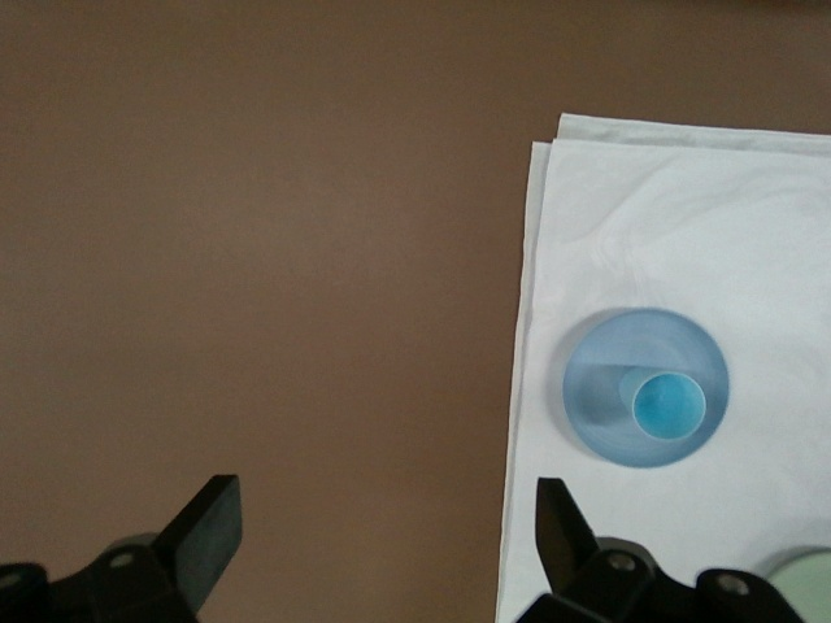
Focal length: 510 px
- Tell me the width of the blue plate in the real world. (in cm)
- About 19.8 cm.
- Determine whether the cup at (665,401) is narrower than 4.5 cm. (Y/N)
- N.
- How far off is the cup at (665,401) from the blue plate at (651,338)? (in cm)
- About 7.8 cm.
